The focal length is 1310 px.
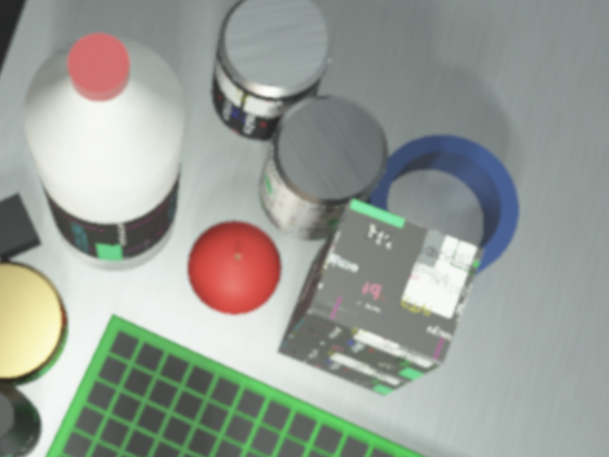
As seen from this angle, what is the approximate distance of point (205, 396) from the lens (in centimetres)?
89.5

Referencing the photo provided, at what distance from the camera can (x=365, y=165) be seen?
0.843 meters

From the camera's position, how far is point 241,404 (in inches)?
35.18

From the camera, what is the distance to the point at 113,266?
2.959ft

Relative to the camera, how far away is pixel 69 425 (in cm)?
88.0

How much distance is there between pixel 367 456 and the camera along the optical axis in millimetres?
899

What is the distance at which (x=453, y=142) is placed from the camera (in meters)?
0.918

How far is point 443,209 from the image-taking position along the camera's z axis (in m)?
0.958
